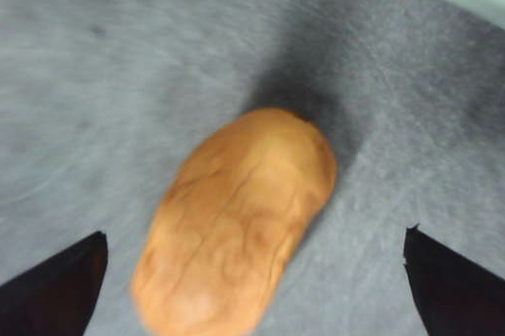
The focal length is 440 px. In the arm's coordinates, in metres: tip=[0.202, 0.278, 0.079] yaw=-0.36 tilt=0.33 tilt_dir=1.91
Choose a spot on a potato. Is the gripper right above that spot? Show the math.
Potato: pixel (240, 204)
Where the gripper would land: (267, 230)
Error right in the image ≈ -0.009 m
Error up in the image ≈ 0.007 m
Image right, in the arm's axes = (cos(yaw), sin(yaw)) = (cos(-0.36), sin(-0.36)) = (0.936, -0.352)
Image up, in the arm's axes = (-sin(yaw), cos(yaw)) = (0.352, 0.936)
Move = error right · image right + error up · image up = -0.009 · (0.936, -0.352) + 0.007 · (0.352, 0.936) = (-0.006, 0.010) m
New position = tip + move = (0.202, 0.278) + (-0.006, 0.010) = (0.196, 0.288) m
Distance to move = √((-0.006)² + 0.010²) = 0.012 m
Lined up (within 0.02 m)? 0.012 < 0.02, so yes
